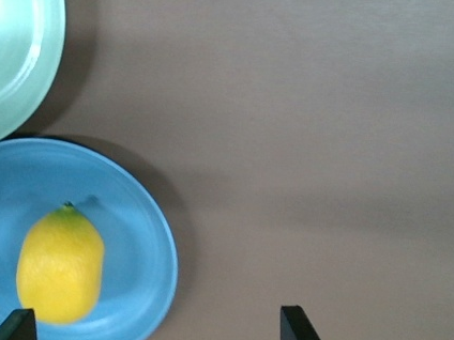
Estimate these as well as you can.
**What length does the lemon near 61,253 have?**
~85 millimeters

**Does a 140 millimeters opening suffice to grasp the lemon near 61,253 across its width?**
yep

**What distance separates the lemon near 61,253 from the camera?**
~283 millimeters

